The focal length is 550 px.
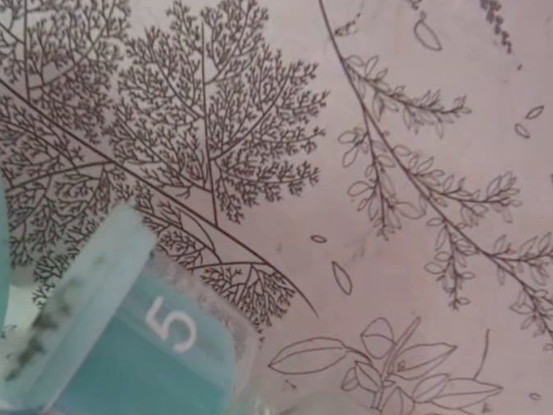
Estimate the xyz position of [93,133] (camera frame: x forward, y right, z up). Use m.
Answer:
(0.131, -0.045, 0.016)

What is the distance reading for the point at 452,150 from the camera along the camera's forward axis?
15.5 cm

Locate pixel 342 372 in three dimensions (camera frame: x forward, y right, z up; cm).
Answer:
(14.5, 1.7, -4.1)

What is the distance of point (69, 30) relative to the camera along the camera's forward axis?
0.131 metres

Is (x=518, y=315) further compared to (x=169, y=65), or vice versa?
(x=518, y=315)

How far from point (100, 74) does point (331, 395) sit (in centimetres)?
9.5

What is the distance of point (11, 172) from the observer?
12.6 cm

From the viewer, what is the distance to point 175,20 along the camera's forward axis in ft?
0.452

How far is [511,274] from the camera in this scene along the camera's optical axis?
15.8cm

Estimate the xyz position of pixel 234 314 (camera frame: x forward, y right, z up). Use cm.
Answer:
(13.7, -1.1, -2.5)

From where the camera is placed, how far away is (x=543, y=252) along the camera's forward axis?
161mm

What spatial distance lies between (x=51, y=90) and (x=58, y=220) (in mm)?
29

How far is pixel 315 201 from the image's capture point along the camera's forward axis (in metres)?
0.145

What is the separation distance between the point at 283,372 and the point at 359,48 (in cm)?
7.8

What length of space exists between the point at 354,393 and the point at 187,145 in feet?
0.243

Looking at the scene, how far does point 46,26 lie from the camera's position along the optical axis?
130 mm

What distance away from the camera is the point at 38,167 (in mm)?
127

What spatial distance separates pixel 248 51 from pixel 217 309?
0.059 m

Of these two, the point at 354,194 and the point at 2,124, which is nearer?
the point at 2,124

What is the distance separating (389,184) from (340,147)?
1.6 cm

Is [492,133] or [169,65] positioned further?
[492,133]
